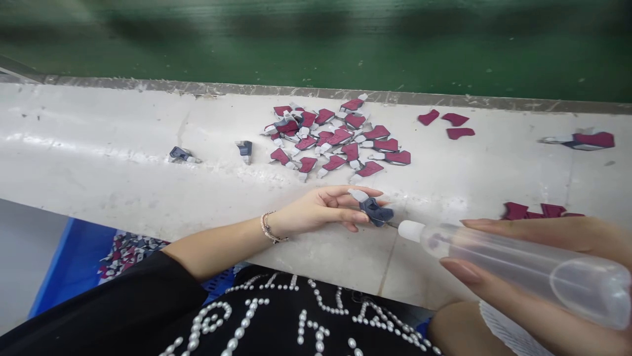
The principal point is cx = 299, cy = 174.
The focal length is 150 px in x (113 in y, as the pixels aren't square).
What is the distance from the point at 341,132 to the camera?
0.781 ft

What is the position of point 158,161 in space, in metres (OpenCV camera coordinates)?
(-0.299, -0.037, 0.329)

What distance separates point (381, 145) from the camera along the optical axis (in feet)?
0.812

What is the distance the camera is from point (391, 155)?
244mm

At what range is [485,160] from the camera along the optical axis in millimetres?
234

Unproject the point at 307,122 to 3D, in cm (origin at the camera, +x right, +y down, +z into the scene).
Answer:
(1.4, -11.1, 25.4)

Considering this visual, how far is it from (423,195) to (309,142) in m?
0.214

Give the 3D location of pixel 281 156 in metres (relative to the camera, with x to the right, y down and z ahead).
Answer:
(-0.030, -0.039, 0.270)

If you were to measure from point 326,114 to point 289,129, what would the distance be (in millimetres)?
72

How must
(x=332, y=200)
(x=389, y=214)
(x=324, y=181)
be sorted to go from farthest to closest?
1. (x=324, y=181)
2. (x=332, y=200)
3. (x=389, y=214)

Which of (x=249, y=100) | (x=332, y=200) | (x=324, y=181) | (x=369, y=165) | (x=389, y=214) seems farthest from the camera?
(x=249, y=100)

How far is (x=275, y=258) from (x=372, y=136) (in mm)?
312

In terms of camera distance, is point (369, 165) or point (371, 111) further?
point (371, 111)

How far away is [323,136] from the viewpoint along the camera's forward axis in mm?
262

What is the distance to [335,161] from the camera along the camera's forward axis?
0.252 m

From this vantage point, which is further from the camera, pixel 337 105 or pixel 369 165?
pixel 337 105

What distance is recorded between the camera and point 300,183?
10.77 inches

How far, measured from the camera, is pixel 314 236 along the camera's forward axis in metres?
0.256

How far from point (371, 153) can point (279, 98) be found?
0.225m

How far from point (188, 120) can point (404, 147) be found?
0.424 m

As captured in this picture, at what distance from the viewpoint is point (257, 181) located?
0.948 feet

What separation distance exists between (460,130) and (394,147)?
0.112 m
